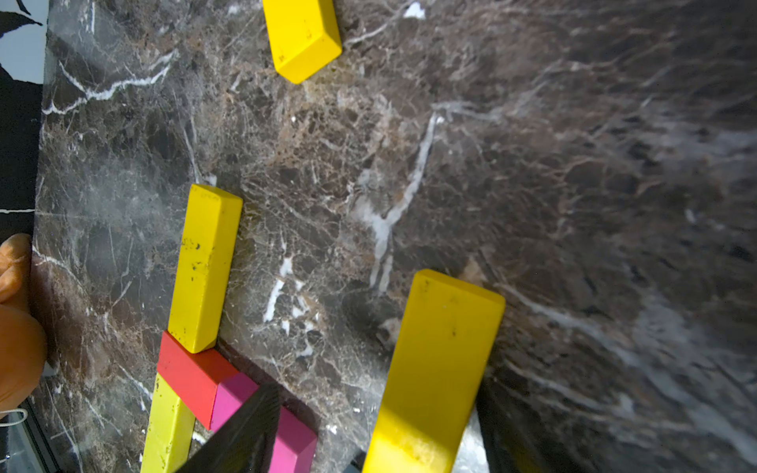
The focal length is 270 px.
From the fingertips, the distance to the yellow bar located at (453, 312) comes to 4.0 centimetres.
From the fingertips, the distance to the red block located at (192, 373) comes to 12.5 centimetres.
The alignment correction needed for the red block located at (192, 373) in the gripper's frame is 10.7 centimetres left and 4.5 centimetres down.
